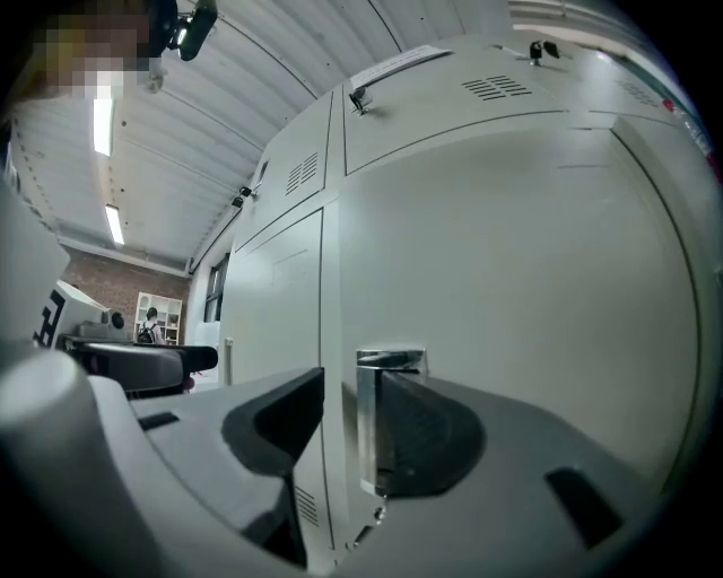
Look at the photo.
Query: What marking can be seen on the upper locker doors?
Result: They have groups of short, slanted vent slots.
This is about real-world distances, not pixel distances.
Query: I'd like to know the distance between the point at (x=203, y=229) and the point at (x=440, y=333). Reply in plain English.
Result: About 135.8 in apart.
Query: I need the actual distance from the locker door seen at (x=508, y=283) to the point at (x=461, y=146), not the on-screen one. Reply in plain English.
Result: Just about 4.8 in.
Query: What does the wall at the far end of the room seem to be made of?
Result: Brick
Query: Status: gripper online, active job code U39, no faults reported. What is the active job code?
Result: The active job code is U39.
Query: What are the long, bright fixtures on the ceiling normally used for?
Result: They are normally used to light up the room.
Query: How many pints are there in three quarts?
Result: There are six pints in three quarts.
